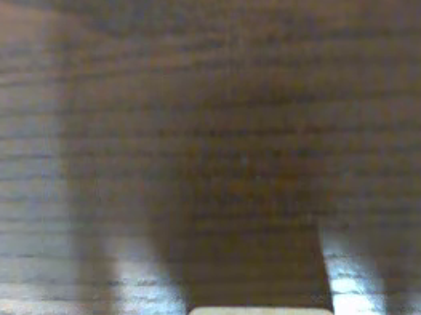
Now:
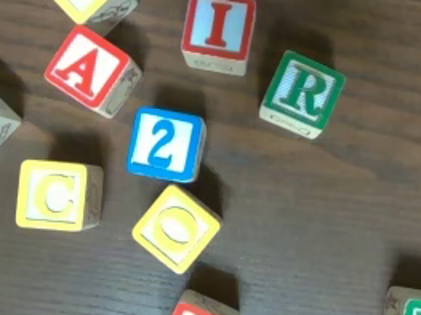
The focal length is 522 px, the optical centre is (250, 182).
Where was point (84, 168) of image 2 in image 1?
out of view
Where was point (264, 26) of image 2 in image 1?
out of view
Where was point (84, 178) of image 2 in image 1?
out of view
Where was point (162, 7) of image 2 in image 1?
out of view
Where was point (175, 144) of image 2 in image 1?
out of view
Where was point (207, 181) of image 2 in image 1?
out of view
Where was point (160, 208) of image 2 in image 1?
out of view
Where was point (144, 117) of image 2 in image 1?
out of view
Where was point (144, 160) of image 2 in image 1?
out of view
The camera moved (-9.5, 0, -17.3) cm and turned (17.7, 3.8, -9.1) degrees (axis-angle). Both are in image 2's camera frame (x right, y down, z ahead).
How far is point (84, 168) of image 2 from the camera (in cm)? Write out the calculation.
In image 1: out of view, so can't triangulate
Estimated depth: about 22.9 cm
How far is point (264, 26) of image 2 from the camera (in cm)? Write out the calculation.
In image 1: out of view, so can't triangulate
Estimated depth: about 26.3 cm
